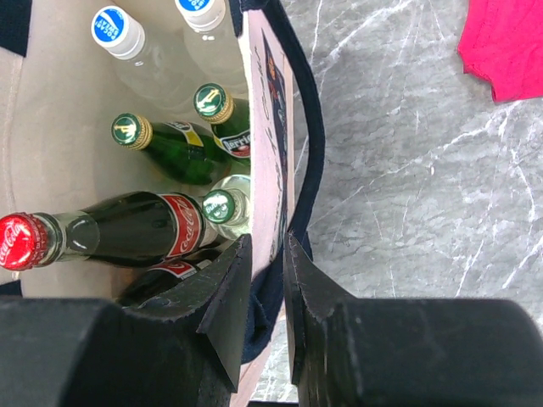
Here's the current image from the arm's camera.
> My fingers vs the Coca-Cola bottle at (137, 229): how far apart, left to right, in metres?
left: 0.10 metres
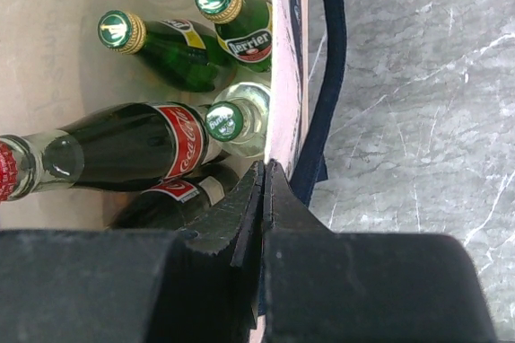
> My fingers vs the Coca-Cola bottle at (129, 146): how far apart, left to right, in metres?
left: 0.09 metres
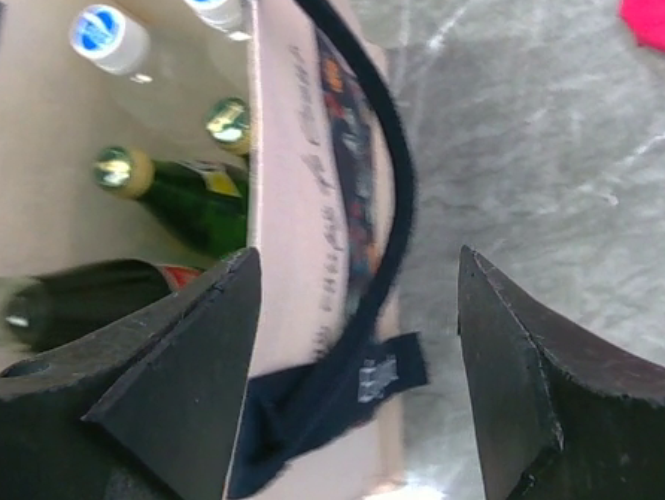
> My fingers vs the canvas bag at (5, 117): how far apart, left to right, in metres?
left: 0.19 metres
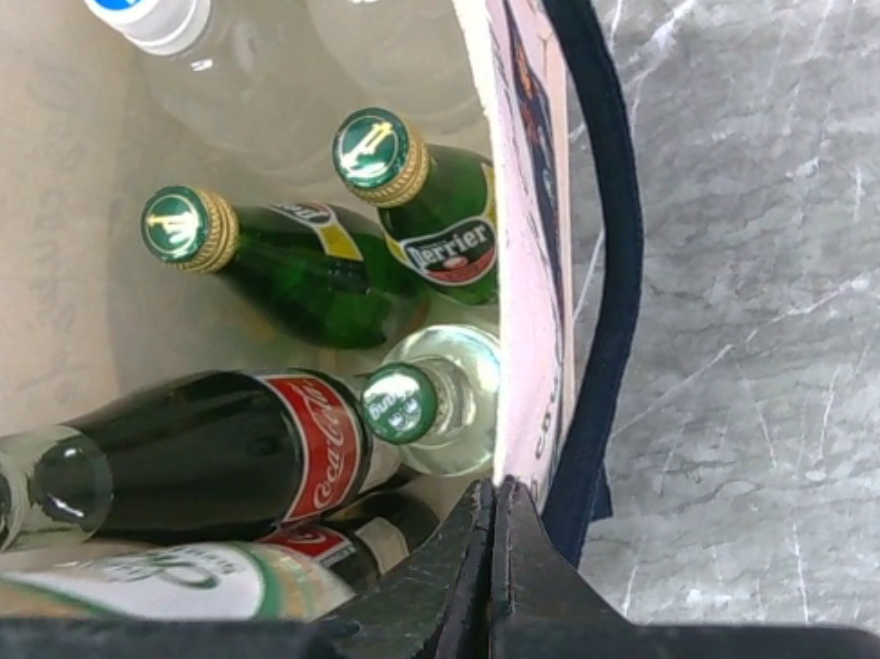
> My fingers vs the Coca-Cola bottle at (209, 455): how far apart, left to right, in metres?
left: 0.09 metres
